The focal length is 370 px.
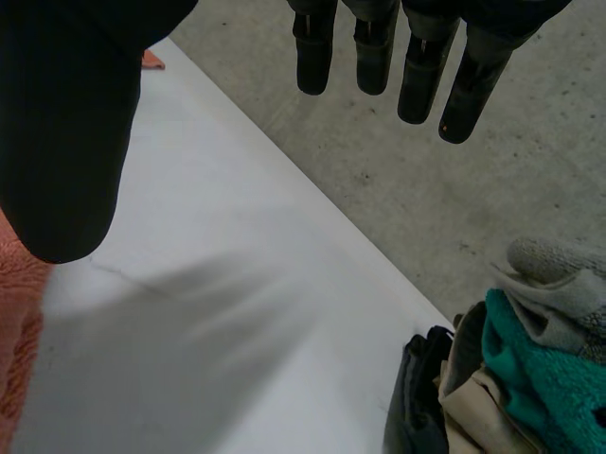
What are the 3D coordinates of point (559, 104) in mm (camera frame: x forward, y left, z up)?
(552, -388, 179)

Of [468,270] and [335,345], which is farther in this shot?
[468,270]

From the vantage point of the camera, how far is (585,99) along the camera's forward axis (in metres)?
0.541

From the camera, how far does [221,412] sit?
7.41 inches

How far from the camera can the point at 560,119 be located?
554 mm

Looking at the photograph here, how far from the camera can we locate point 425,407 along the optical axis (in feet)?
0.887

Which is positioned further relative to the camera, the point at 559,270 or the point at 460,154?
the point at 460,154

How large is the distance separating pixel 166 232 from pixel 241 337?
3.65 inches

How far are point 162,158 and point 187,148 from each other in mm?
60

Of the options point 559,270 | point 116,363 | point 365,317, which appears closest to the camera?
point 116,363

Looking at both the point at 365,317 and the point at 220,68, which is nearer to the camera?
the point at 365,317

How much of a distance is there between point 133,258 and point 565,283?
256 millimetres

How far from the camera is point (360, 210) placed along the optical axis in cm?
67.8

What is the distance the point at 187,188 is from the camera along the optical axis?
333mm

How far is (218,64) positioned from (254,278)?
1.948 feet

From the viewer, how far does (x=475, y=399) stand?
0.223 m

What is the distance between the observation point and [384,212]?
2.175ft

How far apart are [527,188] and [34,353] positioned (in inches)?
25.24

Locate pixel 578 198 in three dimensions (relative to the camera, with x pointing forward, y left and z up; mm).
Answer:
(556, -419, 39)

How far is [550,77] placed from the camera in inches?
21.76

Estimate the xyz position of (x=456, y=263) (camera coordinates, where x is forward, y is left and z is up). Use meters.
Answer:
(0.628, -0.265, -0.067)

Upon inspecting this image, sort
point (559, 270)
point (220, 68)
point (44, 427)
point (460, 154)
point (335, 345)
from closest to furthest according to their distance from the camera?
point (44, 427)
point (559, 270)
point (335, 345)
point (460, 154)
point (220, 68)

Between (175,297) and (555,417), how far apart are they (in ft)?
0.717
